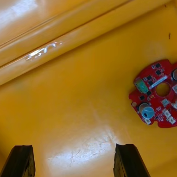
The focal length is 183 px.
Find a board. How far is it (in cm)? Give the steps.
Location: (161, 93)
Endpoints: (160, 60), (160, 127)
Span in the image = 127 - 60 = 67 px
True span ≈ 9.0 cm
Distance from the camera = focal length * true span / span in the image = 183 * 9.0 / 67 = 24.6 cm
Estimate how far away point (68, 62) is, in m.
0.236
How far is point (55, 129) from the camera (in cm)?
25.9
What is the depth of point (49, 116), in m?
0.253
